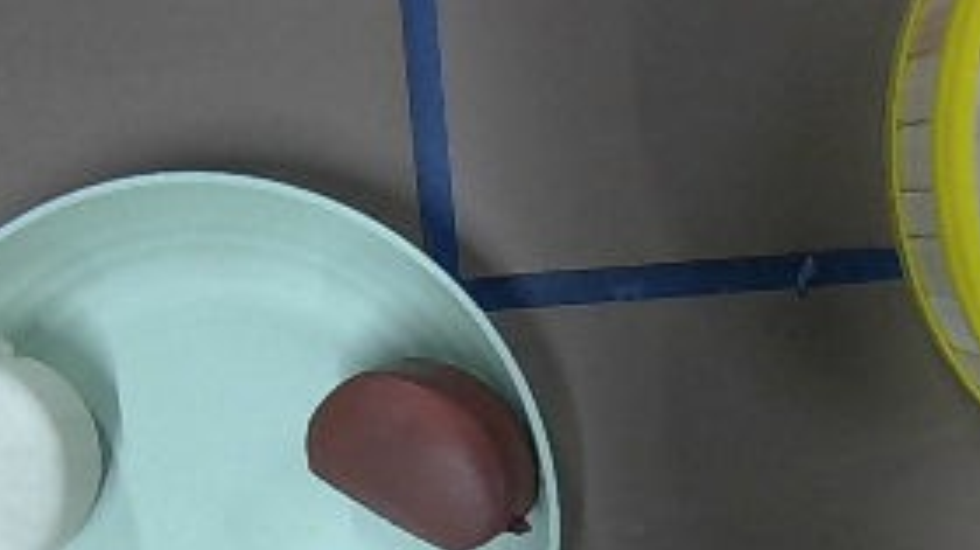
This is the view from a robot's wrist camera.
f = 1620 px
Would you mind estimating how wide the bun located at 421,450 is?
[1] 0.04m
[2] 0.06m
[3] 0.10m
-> 2
